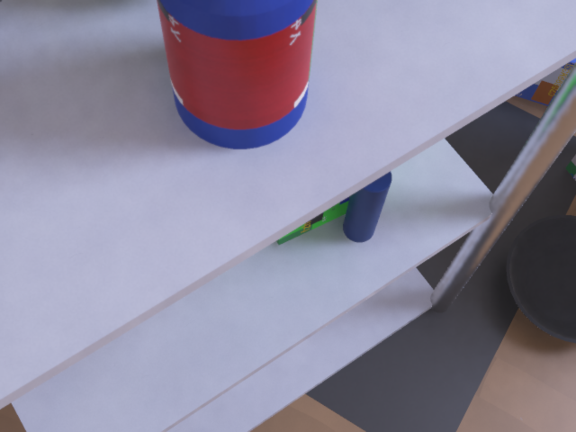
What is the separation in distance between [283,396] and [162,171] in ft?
1.266

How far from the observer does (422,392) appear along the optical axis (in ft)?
2.148

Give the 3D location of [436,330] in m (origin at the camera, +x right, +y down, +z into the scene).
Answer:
(0.131, 0.101, 0.678)

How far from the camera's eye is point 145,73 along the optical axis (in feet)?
1.032

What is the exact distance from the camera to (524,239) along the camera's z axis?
693 millimetres

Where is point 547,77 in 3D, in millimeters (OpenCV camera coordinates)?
(252, -134, 746)

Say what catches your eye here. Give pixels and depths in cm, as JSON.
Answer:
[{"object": "cylinder", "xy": [365, 209], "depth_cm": 44.9}]

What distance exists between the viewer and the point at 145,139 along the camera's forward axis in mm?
302

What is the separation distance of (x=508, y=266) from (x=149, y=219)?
0.459m

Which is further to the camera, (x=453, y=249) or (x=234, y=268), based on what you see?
(x=453, y=249)

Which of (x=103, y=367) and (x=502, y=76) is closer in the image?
(x=502, y=76)

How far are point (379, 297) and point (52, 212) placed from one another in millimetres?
434

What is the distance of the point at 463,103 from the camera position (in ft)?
1.030

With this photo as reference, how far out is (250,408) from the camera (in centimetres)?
63.6

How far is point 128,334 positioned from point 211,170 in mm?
200

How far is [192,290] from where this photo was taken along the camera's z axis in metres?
0.283

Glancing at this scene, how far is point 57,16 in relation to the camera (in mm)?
325

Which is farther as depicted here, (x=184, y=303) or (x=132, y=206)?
(x=184, y=303)
